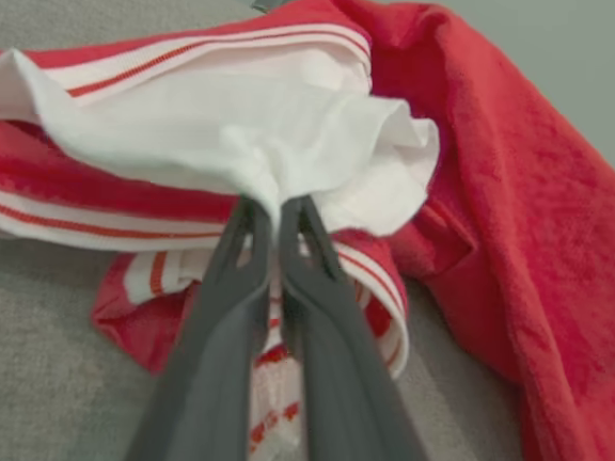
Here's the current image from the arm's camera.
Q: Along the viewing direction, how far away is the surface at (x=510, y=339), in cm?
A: 19.0 centimetres
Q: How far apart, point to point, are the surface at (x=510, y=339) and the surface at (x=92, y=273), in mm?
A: 140 millimetres
